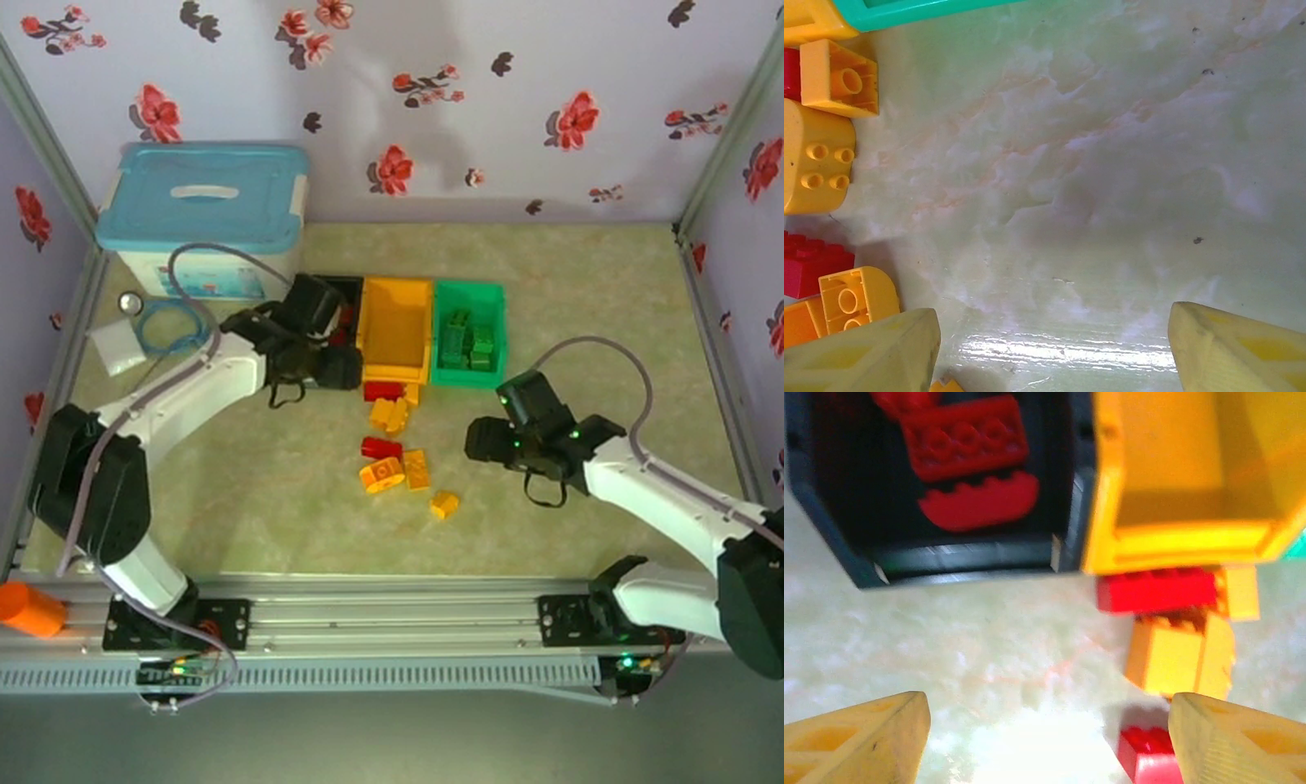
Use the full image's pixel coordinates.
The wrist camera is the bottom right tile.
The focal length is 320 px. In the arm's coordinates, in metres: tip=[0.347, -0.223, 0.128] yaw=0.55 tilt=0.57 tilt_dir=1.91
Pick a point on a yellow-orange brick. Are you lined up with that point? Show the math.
Yellow-orange brick: at (1180, 658)
Where the gripper would land: (1026, 641)
Error right in the picture ≈ 0.088 m
Error up in the picture ≈ -0.007 m
Picture right, in the arm's axes = (cos(yaw), sin(yaw)) = (cos(0.55), sin(0.55)) = (0.853, 0.523)
Picture up, in the arm's axes = (-sin(yaw), cos(yaw)) = (-0.523, 0.853)
Move = error right * picture right + error up * picture up = 0.088 * (0.853, 0.523) + (-0.007) * (-0.523, 0.853) = (0.079, 0.040) m
Goal = tip + move = (0.347, -0.223) + (0.079, 0.040) = (0.426, -0.183) m
Distance to move = sqrt(0.079^2 + 0.040^2) = 0.089 m
Lined up (within 0.02 m)? 0.089 >= 0.02, so no
